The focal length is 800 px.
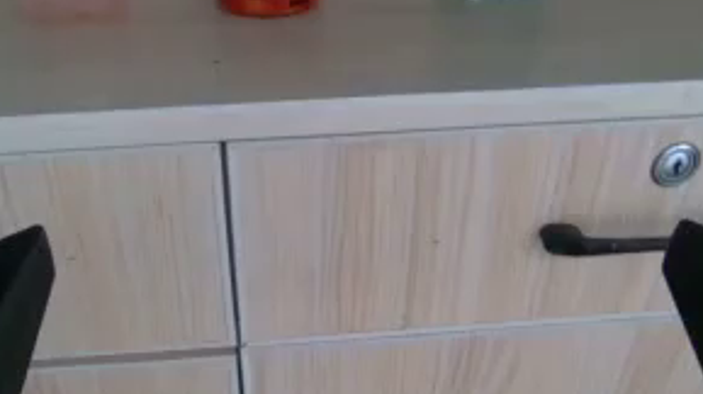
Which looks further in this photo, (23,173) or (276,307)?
(276,307)

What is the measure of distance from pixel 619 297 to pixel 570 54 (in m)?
0.132

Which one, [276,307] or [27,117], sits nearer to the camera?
[27,117]

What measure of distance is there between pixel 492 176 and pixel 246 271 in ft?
0.419

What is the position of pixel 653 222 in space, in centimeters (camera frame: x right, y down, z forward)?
(14.8, 1.4, 40.0)

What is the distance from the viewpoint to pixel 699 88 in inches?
14.51

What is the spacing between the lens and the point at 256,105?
0.351 metres

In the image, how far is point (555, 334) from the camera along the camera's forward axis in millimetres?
442

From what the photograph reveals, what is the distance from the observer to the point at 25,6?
0.435 metres

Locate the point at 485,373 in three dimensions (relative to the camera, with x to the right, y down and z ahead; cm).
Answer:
(7.7, 10.3, 45.7)

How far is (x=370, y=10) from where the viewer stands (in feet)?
1.459

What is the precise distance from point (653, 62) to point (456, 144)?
0.107m

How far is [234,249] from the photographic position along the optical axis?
0.386m

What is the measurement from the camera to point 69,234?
365mm

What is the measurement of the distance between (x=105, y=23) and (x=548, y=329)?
29.1 cm

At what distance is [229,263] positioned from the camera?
0.391 meters

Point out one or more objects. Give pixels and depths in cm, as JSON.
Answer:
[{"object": "drawers", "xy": [456, 232], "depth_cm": 38.9}]
